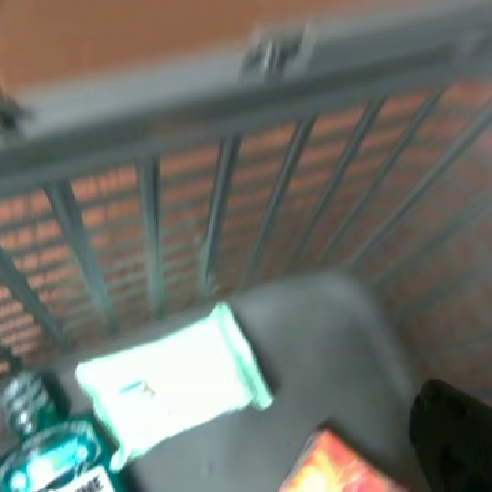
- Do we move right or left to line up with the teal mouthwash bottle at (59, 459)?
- Left, judging by the image.
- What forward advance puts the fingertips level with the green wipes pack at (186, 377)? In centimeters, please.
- Looks like 17.0 cm.
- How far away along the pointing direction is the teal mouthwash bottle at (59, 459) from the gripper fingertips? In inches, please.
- Estimated 4.9 in.
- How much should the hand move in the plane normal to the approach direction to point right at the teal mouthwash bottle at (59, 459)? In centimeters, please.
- The gripper should go 8.8 cm left and 17.7 cm down.
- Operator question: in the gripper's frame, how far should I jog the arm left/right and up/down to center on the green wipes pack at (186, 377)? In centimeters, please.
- In the tool frame, pointing the fingers straight at the green wipes pack at (186, 377) calls for a shift of 0.7 cm left and 14.9 cm down.
